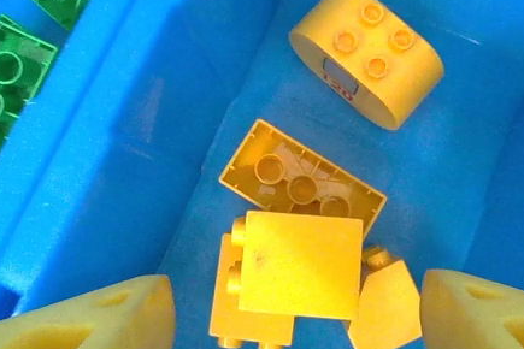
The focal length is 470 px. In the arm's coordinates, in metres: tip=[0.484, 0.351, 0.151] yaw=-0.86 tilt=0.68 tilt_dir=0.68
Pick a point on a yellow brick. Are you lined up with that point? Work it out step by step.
Yellow brick: pixel (300, 266)
Spot straight below the gripper: (293, 270)
Offset right in the image ~ 0.002 m
Offset up in the image ~ 0.001 m
Image right, in the arm's axes = (cos(yaw), sin(yaw)) = (cos(-0.86), sin(-0.86)) = (0.652, -0.758)
Image up, in the arm's axes = (-sin(yaw), cos(yaw)) = (0.758, 0.652)
Move = offset right * image right + offset up * image up = 0.002 * (0.652, -0.758) + 0.001 * (0.758, 0.652) = (0.002, -0.001) m
Goal = tip + move = (0.484, 0.351) + (0.002, -0.001) = (0.486, 0.350) m
Length of the move = sqrt(0.002**2 + (-0.001)**2) = 0.002 m
Lined up (within 0.02 m)? 0.002 < 0.02, so yes
